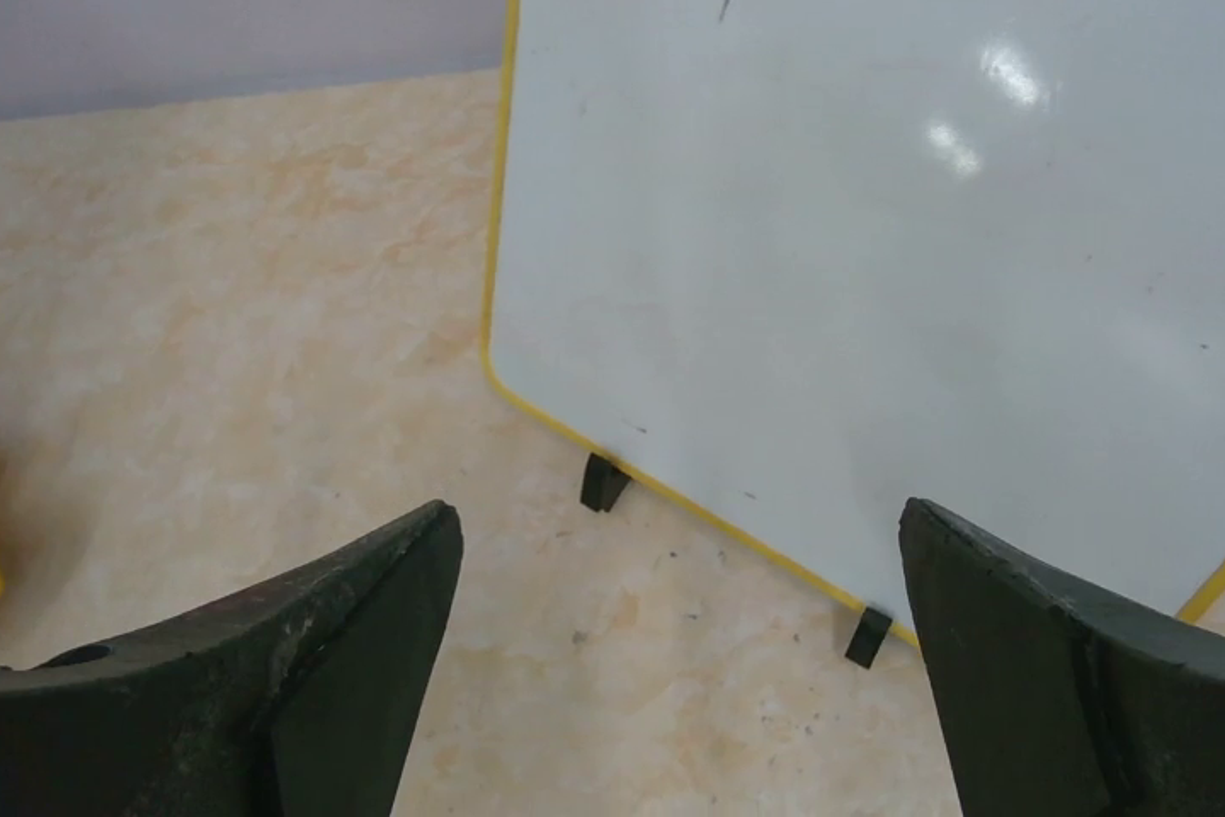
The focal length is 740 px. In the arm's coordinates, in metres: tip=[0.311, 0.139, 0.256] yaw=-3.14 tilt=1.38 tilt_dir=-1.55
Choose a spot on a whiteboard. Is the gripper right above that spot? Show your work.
Whiteboard: pixel (962, 254)
Where the gripper would land: (744, 694)
Error right in the image ≈ 0.089 m
Error up in the image ≈ 0.119 m
Image right, in the arm's axes = (cos(yaw), sin(yaw)) = (cos(-3.14), sin(-3.14)) = (-1.000, -0.002)
Image up, in the arm's axes = (-sin(yaw), cos(yaw)) = (0.002, -1.000)
Move = error right · image right + error up · image up = 0.089 · (-1.000, -0.002) + 0.119 · (0.002, -1.000) = (-0.089, -0.119) m
New position = tip + move = (0.311, 0.139) + (-0.089, -0.119) = (0.222, 0.020) m
Length of the move = √((-0.089)² + (-0.119)²) = 0.149 m
Lined up (within 0.02 m)? 0.149 ≥ 0.02, so no
